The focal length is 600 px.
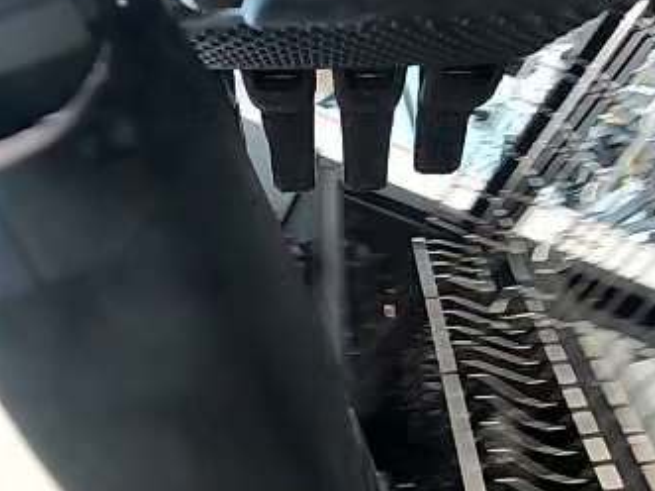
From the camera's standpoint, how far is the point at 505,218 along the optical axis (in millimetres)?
610

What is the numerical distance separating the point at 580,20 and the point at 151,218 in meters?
0.06

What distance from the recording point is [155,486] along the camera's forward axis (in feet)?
0.20

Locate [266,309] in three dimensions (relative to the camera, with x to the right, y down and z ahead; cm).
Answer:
(-0.6, 0.7, 6.1)

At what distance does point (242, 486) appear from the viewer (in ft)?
0.21

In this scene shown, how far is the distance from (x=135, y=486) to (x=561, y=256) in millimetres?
648

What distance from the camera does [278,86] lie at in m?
0.12

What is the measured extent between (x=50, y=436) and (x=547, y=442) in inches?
16.35

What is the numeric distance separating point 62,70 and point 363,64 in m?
0.06

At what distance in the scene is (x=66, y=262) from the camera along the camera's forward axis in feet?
0.16

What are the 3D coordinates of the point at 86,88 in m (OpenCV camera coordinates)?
(-0.020, -0.013, 0.048)

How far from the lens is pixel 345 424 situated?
0.244 feet

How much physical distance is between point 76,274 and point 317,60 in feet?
0.20

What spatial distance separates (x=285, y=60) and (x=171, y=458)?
64 millimetres

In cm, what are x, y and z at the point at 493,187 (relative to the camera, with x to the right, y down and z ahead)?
(16.5, -5.7, 59.5)

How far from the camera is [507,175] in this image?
0.58m

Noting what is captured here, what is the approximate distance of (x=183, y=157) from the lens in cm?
5.2

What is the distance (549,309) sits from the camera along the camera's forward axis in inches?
21.78
